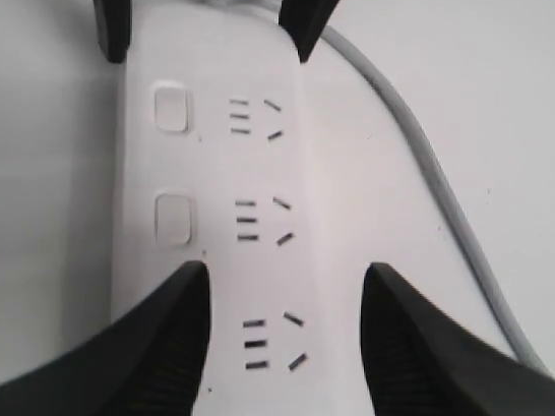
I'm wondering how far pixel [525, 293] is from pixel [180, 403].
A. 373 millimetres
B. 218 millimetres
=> B
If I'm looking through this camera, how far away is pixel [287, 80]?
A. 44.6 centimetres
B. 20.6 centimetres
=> B
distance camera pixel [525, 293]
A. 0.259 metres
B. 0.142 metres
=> A
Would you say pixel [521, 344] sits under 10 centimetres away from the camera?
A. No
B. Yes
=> A
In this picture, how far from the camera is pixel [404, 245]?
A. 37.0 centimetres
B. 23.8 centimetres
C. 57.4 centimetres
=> B
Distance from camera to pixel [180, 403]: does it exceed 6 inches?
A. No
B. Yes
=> A
